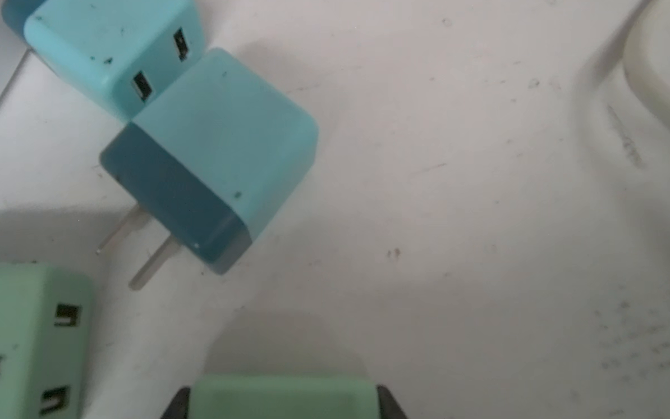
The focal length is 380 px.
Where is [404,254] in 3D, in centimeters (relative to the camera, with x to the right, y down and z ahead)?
(2.0, 1.2, 11.6)

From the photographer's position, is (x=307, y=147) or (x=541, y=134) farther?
(x=541, y=134)

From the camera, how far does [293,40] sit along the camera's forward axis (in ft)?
0.435

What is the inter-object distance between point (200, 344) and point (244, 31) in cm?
10.0

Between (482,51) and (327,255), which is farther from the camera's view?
(482,51)

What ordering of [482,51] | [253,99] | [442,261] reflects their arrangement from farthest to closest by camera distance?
[482,51], [442,261], [253,99]

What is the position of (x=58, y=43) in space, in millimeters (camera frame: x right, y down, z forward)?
(-78, -44, 95)

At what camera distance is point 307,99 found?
0.126 m

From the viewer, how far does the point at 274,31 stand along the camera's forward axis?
0.133 metres

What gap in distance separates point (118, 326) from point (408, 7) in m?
0.139

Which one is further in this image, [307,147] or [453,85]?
[453,85]

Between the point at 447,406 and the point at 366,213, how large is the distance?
0.052 meters

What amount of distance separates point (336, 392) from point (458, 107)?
93 mm

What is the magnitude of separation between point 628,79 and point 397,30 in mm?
70

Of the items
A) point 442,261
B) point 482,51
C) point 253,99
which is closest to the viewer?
point 253,99

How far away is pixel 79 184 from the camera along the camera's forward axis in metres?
0.110

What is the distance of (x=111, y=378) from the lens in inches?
3.84

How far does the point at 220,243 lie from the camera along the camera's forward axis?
0.088m

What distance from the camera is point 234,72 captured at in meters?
0.098

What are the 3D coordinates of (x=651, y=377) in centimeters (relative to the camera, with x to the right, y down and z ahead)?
(8.2, 4.1, 11.4)

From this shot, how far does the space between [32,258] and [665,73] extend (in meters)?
0.213

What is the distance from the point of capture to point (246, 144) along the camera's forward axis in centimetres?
9.2

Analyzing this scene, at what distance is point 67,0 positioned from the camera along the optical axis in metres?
0.097
